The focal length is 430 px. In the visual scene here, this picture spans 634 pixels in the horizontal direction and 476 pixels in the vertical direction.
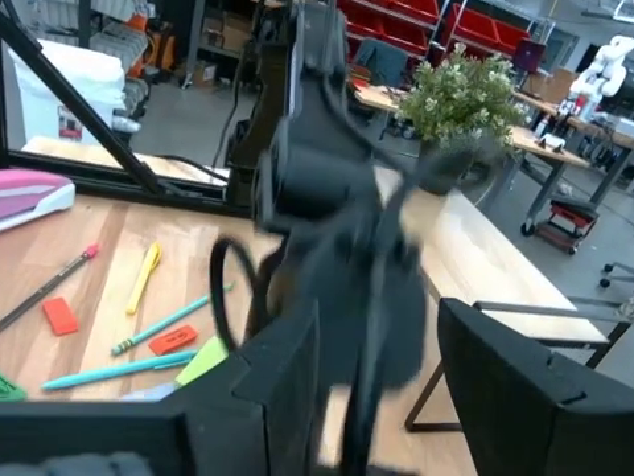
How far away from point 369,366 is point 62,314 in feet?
1.37

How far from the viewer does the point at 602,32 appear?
14.936ft

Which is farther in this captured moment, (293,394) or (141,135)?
(141,135)

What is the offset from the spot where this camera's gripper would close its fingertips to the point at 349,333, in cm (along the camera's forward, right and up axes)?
(6.0, -0.3, -1.9)

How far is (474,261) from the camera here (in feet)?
1.72

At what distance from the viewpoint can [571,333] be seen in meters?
0.44

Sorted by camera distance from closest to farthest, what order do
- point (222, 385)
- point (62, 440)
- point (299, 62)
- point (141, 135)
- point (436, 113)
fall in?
point (62, 440), point (222, 385), point (299, 62), point (436, 113), point (141, 135)

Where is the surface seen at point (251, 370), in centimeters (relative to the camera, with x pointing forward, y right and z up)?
(6.8, -1.0, -2.1)

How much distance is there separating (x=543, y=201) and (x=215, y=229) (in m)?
3.31

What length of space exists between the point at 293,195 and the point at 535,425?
0.19 meters

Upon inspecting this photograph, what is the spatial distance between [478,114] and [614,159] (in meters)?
3.94

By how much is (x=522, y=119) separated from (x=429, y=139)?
13.5cm

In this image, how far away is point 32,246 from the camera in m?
0.54

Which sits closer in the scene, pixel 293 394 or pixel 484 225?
pixel 293 394

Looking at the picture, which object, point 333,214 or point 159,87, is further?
point 159,87

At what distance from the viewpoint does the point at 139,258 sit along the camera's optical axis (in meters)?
0.57

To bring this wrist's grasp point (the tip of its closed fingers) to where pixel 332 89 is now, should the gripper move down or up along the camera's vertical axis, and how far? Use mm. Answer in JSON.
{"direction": "up", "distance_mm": 128}

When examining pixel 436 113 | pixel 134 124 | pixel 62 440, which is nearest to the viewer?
pixel 62 440

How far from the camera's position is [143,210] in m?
0.67

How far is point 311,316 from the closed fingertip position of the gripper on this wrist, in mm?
23

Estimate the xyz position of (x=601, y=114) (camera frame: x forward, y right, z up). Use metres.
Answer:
(3.161, 2.181, 0.948)

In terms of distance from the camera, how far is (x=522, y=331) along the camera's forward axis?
16.51 inches

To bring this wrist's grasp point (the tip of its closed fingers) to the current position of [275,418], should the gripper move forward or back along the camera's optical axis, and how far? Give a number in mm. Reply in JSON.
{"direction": "back", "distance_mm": 45}

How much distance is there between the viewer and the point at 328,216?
24.7 centimetres

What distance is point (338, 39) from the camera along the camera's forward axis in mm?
351

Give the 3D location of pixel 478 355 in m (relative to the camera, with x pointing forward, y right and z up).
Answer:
(0.080, 0.031, -0.022)

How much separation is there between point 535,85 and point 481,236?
4046mm
